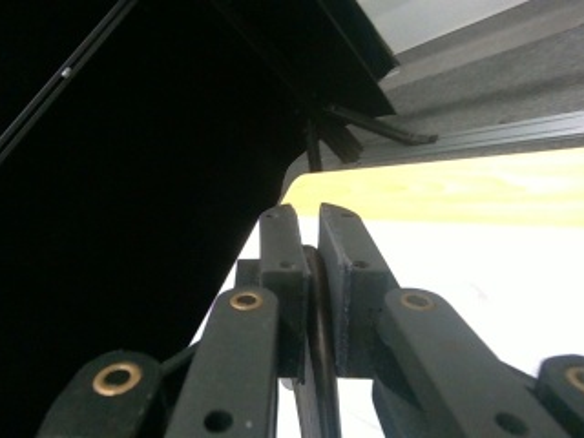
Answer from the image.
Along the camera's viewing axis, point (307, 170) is 167.1 cm out.
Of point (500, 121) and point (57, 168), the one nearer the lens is point (57, 168).
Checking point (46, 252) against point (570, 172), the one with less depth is point (570, 172).
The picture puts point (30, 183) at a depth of 98.8 cm.
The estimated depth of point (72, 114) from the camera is 104.9 cm.
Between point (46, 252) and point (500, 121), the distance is 142.2 cm.
